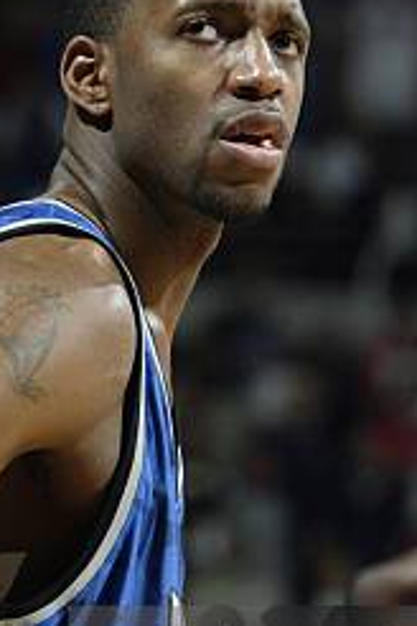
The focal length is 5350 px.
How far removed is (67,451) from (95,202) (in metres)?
0.65

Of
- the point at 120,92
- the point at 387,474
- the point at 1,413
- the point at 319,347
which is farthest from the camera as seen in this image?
the point at 319,347

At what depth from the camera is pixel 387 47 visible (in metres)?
18.7

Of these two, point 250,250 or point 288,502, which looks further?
point 250,250

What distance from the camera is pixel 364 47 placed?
18.7m

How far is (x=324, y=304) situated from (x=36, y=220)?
11.0 metres

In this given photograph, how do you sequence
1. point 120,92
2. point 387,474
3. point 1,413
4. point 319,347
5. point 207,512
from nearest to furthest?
1. point 1,413
2. point 120,92
3. point 207,512
4. point 387,474
5. point 319,347

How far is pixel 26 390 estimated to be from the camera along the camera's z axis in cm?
458

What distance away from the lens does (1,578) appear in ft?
16.1

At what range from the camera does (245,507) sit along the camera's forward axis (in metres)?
10.5

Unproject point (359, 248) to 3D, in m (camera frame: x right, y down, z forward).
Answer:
(0.47, -0.20, 16.57)

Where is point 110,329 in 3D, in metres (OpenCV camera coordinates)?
(-0.09, 0.01, 4.79)

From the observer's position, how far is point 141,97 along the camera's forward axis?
538cm

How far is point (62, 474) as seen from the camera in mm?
4802

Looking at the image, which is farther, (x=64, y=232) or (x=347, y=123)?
(x=347, y=123)

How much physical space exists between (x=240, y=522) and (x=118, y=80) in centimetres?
417

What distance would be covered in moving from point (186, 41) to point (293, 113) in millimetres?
136

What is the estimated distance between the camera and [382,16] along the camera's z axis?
18981 mm

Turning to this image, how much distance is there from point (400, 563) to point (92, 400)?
33 centimetres

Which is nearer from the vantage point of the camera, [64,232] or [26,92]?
[64,232]

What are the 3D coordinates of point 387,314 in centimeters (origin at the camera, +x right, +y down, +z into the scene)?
(54, 0, 1608)

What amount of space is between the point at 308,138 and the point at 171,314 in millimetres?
11890

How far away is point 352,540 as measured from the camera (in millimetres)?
8753
